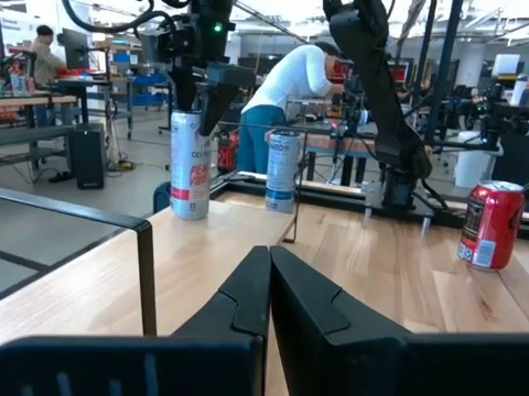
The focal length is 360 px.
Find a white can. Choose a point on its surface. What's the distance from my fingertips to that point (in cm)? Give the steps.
Where the fingertips would meet: at (271, 264), depth ≈ 11.0 cm
White can: at (190, 161), depth ≈ 50.7 cm
Forward = object depth - fingertip depth = 50.7 - 11.0 = 39.7 cm
Right of the fingertips ≈ -7.9 cm
Down from the fingertips ≈ -7.7 cm
Straight-line distance = sqrt(forward^2 + right^2 + down^2) = sqrt(39.7^2 + (-7.9)^2 + (-7.7)^2) = 41.2 cm
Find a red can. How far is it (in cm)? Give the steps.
Location: (496, 199)
Edge pixels: (480, 267), (502, 182)
Apparent size = sqrt((502 - 480)^2 + (267 - 182)^2) = 88 px
Real size ≈ 12.5 cm
Distance = focal length * real size / apparent size = 360 * 12.5 / 88 = 51.1 cm
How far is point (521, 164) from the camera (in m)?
2.06
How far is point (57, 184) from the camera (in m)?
3.60
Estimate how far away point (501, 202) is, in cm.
48.1
